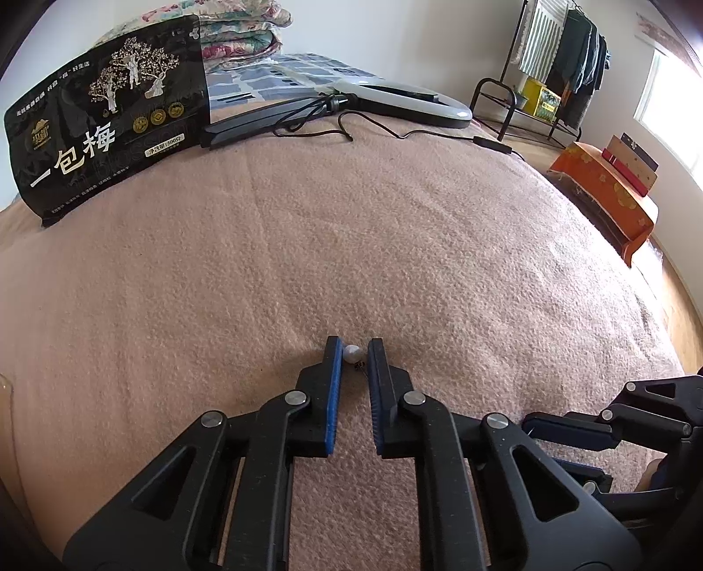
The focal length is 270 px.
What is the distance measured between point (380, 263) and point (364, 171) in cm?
10.7

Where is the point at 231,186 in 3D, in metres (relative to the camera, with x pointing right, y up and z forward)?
(-0.095, 0.071, 0.190)

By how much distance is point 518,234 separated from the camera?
20.2cm

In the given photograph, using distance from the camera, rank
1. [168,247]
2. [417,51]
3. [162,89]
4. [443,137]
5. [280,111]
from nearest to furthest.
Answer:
[168,247] → [162,89] → [280,111] → [443,137] → [417,51]

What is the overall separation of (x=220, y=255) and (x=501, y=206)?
241 millimetres

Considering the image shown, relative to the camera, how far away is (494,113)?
5.690 feet

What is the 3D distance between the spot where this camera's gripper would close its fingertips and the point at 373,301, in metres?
0.027

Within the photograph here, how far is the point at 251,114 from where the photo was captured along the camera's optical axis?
234 millimetres

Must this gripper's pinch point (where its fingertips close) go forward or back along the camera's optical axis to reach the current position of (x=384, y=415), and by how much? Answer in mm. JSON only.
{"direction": "back", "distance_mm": 57}

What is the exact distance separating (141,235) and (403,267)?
0.181 metres

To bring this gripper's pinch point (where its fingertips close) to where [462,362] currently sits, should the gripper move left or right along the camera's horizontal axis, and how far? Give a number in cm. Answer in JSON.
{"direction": "right", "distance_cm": 5.6}

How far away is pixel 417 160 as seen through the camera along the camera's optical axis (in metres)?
0.255

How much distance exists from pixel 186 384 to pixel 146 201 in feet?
0.530

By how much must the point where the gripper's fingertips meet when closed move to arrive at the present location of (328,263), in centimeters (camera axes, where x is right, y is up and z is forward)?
(-1.3, 4.2, 2.3)

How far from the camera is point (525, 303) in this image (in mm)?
155

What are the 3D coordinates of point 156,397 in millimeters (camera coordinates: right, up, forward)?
(-89, -55, 91)

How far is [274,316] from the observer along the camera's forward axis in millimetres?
128

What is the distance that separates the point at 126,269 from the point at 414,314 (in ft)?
0.589

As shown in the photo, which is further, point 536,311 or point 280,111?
point 280,111

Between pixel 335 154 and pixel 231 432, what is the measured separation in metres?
0.239

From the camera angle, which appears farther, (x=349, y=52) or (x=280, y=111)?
(x=349, y=52)

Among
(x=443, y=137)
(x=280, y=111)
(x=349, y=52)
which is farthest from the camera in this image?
(x=349, y=52)

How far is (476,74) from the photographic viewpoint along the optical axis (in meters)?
1.466

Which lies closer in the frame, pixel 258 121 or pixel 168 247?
pixel 168 247

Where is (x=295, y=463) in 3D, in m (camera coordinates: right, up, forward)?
(-0.022, -0.073, 0.087)

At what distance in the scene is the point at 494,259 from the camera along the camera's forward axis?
175 mm

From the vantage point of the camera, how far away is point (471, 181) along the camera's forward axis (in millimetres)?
249
